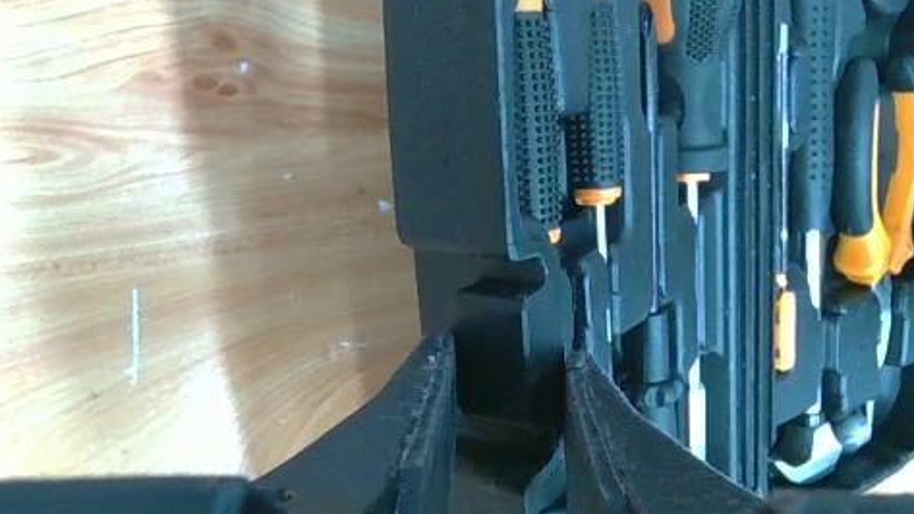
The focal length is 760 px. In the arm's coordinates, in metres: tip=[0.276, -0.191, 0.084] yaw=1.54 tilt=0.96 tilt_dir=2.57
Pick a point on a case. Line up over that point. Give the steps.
Case: at (518, 298)
Going straight down, the gripper lands at: (512, 359)
Gap right in the image ~ -0.008 m
Gap up in the image ~ 0.015 m
Image right, in the arm's axes = (cos(yaw), sin(yaw)) = (cos(1.54), sin(1.54)) = (0.031, 1.000)
Image up, in the arm's axes = (-sin(yaw), cos(yaw)) = (-1.000, 0.031)
Move = gap right * image right + gap up * image up = -0.008 * (0.031, 1.000) + 0.015 * (-1.000, 0.031) = (-0.015, -0.008) m
New position = tip + move = (0.276, -0.191) + (-0.015, -0.008) = (0.261, -0.199) m
Length of the move = sqrt((-0.015)**2 + (-0.008)**2) = 0.017 m
Lined up already (within 0.02 m)? 0.017 < 0.02, so yes
